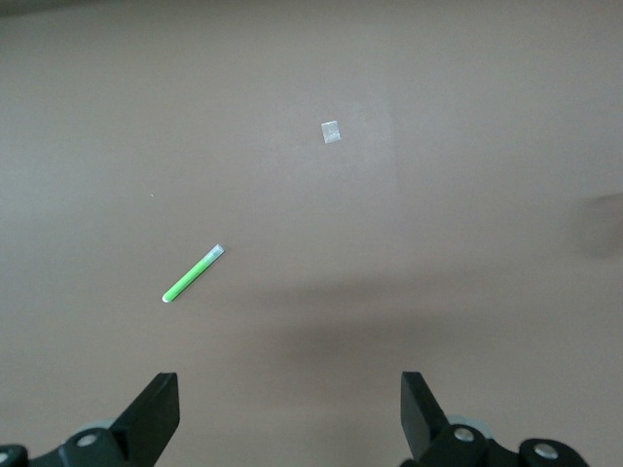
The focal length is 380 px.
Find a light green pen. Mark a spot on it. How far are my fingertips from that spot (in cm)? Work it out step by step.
Where the fingertips would meet: pixel (290, 380), depth ≈ 16.4 cm
Light green pen: pixel (196, 271), depth ≈ 60.9 cm
Ahead = object depth - fingertip depth = 60.9 - 16.4 = 44.5 cm
Right of the fingertips ≈ -18.1 cm
Down from the fingertips ≈ -0.7 cm
Straight-line distance = √(ahead² + right² + down²) = √(44.5² + (-18.1)² + (-0.7)²) = 48.0 cm
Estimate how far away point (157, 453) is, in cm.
12.9
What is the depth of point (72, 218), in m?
0.63
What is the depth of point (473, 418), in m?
0.59
